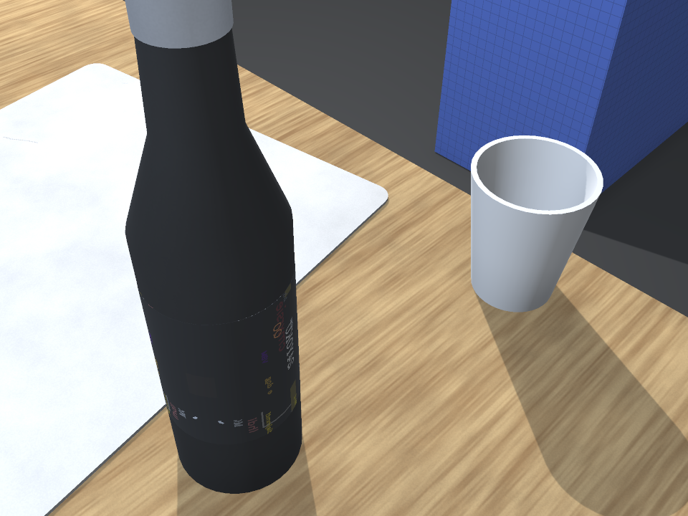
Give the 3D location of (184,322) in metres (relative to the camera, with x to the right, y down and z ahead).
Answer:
(-0.057, 0.023, 0.274)

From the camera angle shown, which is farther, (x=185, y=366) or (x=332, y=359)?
(x=332, y=359)

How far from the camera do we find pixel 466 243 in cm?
47.9

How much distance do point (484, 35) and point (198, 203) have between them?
4.810ft

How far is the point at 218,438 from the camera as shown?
322mm

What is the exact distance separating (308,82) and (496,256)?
1788 millimetres

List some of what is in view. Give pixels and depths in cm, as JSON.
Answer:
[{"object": "bottle", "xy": [213, 254], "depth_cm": 25.5}]

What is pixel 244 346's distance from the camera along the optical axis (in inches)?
11.23

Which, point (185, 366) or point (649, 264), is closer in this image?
point (185, 366)

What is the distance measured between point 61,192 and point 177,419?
0.790 feet

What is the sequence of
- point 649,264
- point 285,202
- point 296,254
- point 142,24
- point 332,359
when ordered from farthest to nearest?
point 649,264
point 296,254
point 332,359
point 285,202
point 142,24

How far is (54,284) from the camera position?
0.45 meters

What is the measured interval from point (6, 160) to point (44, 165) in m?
0.03

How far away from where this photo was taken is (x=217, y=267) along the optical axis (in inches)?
10.11

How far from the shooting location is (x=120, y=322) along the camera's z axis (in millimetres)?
425

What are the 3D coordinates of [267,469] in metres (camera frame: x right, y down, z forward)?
(-0.034, 0.095, 0.346)

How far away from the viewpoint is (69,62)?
63.4cm

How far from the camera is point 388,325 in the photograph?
0.43m
